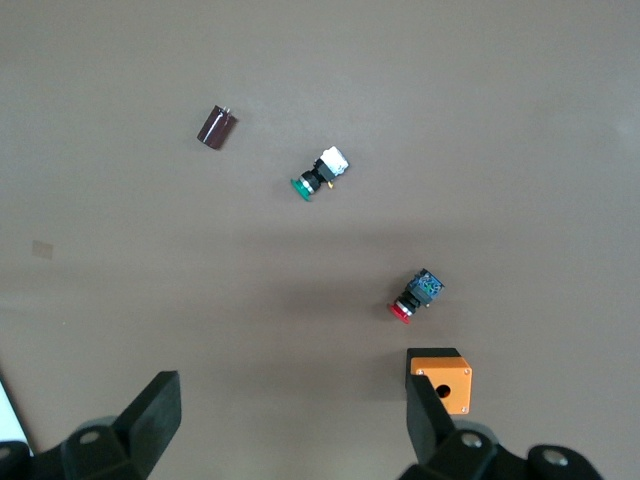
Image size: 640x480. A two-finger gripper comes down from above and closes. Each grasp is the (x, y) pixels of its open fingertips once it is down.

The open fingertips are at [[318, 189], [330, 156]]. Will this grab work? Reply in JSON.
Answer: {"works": false, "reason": "too_narrow"}

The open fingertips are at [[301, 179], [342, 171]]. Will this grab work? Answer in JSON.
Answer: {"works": false, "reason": "too_narrow"}

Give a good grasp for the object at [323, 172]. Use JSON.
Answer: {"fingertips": [[307, 159], [335, 191]]}

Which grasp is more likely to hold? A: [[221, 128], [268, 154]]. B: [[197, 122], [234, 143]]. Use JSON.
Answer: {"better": "B", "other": "finger_hits_object"}

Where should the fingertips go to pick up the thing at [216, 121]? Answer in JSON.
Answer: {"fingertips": [[202, 118], [234, 139]]}

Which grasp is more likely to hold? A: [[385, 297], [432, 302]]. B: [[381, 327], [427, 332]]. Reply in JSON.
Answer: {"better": "A", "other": "misses"}

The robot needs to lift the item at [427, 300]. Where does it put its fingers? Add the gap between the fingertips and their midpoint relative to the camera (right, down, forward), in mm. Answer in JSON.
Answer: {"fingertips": [[387, 286], [443, 301]], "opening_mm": 86, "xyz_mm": [136, 77, 566]}

